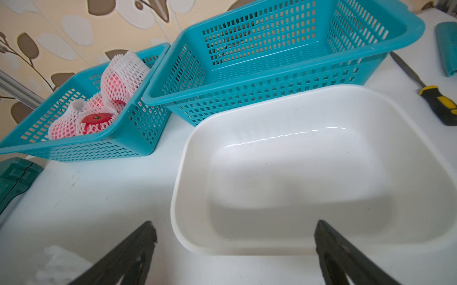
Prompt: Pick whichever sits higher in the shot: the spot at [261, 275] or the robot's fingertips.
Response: The robot's fingertips

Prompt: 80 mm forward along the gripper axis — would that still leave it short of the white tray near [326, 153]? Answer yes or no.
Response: Yes

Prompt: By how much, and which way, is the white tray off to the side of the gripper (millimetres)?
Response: 126 mm to the right

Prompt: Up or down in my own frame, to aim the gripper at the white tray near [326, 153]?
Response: Down

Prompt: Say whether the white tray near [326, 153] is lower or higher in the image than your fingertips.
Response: Higher

